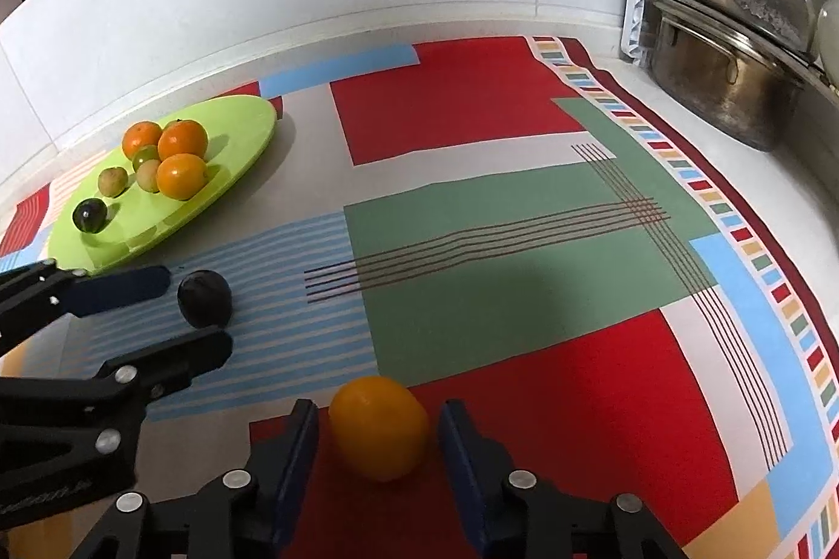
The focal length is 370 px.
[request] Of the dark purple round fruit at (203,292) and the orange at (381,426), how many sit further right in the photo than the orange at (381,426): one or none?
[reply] none
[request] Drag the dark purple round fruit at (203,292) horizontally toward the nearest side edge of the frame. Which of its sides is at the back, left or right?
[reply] right
